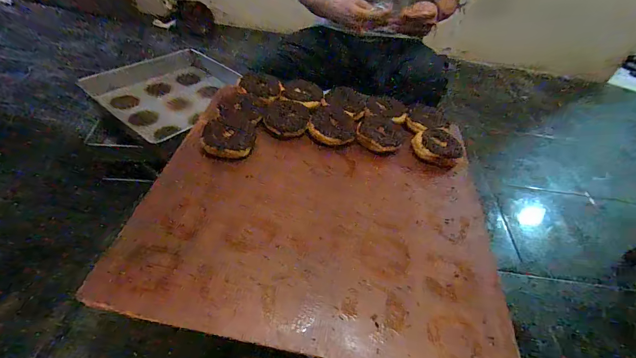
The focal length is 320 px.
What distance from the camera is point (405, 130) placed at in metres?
0.707

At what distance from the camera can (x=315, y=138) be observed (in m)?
0.677

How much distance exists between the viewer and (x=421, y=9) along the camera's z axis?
90.3 centimetres

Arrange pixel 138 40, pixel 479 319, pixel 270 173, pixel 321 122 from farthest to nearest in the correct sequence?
pixel 138 40 > pixel 321 122 > pixel 270 173 > pixel 479 319

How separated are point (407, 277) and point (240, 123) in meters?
0.428

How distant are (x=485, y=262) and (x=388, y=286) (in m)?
0.172

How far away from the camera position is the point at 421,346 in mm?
418

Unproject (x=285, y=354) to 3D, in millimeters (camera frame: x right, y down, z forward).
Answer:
(-39, 215, 395)

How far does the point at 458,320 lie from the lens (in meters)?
0.443

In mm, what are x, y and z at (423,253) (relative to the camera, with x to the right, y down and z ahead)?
(168, 118, 512)

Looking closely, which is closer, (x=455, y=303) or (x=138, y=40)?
(x=455, y=303)

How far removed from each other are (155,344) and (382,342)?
0.875ft

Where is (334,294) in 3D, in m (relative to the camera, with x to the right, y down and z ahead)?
(0.023, 0.160, 0.447)

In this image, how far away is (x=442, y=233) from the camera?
556 millimetres

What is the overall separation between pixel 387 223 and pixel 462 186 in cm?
19.4

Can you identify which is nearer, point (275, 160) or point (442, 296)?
point (442, 296)

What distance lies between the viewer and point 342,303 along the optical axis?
17.24 inches

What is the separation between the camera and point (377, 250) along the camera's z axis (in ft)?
1.640

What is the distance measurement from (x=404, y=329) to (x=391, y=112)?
0.476 meters

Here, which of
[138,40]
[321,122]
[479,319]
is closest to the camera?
[479,319]

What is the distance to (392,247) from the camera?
1.673 feet

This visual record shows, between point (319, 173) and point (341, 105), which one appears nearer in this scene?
point (319, 173)

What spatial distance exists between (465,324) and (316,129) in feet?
1.445
